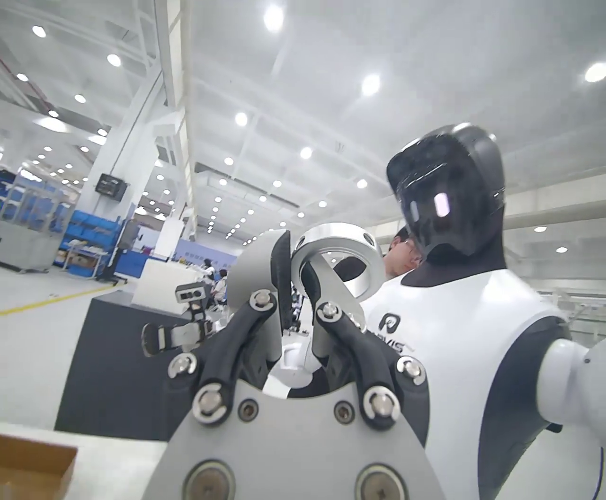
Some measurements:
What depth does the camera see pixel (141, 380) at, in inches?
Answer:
About 41.4 inches
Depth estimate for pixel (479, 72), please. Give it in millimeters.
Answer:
About 3744 millimeters
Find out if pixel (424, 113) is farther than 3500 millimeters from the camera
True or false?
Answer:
True
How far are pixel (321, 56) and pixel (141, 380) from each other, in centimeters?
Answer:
About 572.5 centimeters
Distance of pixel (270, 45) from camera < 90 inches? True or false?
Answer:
False
